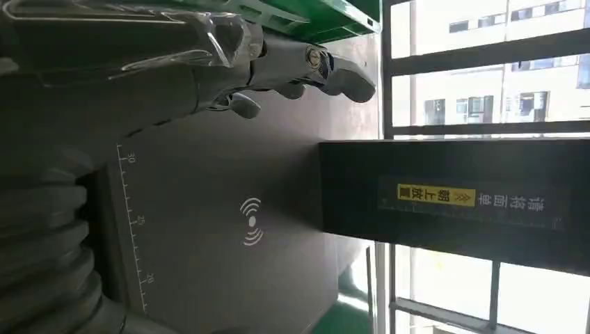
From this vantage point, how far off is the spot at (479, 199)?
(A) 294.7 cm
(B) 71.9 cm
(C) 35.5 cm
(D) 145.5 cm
(C) 35.5 cm
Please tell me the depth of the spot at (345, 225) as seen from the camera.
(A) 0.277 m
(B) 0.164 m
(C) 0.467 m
(C) 0.467 m
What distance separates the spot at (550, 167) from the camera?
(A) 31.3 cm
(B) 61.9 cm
(A) 31.3 cm
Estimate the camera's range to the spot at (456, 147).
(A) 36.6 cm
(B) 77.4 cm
(A) 36.6 cm
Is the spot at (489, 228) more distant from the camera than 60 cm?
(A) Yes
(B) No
(B) No
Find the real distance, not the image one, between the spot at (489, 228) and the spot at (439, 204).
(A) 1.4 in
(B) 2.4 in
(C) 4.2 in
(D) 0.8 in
(B) 2.4 in
